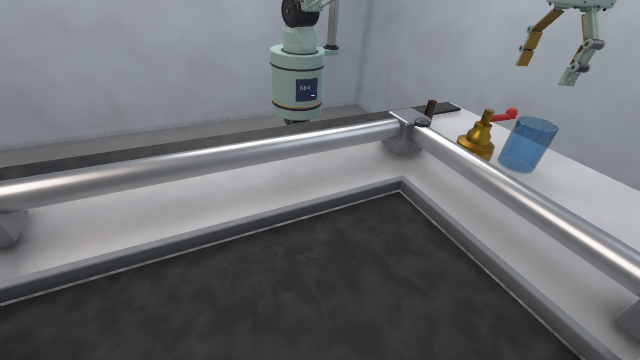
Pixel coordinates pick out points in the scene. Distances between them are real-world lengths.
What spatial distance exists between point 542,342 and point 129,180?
2.751 ft

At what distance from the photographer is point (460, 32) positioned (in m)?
2.19

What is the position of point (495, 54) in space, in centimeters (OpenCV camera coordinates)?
(124.0, -88.7, 198.6)

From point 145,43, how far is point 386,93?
2351 mm

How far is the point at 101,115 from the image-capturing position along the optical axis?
2.54 m

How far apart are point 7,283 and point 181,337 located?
298 millimetres

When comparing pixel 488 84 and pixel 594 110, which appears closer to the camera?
pixel 594 110

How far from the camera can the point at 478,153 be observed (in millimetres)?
856

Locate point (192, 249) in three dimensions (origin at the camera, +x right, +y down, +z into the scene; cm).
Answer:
(-26.6, 14.5, 58.7)

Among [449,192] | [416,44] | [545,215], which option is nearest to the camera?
[545,215]

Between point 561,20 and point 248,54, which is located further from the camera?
point 248,54

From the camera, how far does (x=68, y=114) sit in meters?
2.43

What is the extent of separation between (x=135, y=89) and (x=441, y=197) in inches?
110.72

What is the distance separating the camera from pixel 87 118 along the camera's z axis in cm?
251.0

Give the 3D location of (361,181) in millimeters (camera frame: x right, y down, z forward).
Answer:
(121, 4, 817)

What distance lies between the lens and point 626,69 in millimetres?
1426

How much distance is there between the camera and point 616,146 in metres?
1.52

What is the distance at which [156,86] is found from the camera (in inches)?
102.53

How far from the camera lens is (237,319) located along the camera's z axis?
0.46 metres

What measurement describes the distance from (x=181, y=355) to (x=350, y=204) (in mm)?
469

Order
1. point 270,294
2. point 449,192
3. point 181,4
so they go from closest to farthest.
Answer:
point 270,294 < point 449,192 < point 181,4

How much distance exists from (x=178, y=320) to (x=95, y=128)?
2.89 metres
